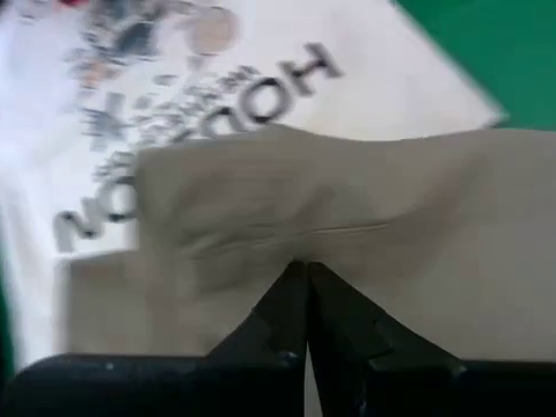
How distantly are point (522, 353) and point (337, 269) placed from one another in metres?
0.081

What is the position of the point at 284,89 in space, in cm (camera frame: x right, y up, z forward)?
(0.3, 7.0, 22.2)

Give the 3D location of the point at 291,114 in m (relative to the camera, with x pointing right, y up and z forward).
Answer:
(0.007, 0.054, 0.217)

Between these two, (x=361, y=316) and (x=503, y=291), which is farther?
(x=503, y=291)

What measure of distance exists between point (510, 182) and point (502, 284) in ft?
0.150

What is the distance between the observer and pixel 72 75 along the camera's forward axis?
0.272 metres

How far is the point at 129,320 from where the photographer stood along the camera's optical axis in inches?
7.89

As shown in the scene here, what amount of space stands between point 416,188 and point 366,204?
0.079 feet

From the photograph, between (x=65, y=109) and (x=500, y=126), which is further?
(x=65, y=109)

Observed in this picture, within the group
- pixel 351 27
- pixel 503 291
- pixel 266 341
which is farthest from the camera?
pixel 351 27

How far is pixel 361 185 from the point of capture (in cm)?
17.9

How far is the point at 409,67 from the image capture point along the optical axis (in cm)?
20.4

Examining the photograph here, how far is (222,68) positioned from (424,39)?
11.9 centimetres

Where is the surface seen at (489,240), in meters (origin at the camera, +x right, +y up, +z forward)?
(0.093, -0.014, 0.169)

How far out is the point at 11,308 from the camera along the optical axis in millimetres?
233

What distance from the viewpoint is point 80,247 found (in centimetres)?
23.3

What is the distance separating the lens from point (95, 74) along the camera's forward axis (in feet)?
0.875

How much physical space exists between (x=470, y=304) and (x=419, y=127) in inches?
3.47

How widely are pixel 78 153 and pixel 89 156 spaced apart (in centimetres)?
1.1

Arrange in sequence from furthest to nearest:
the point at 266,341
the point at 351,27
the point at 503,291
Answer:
1. the point at 351,27
2. the point at 503,291
3. the point at 266,341

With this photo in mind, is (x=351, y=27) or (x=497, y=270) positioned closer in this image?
(x=497, y=270)

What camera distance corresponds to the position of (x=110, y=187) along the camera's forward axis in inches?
9.39

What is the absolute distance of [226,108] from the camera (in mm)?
230
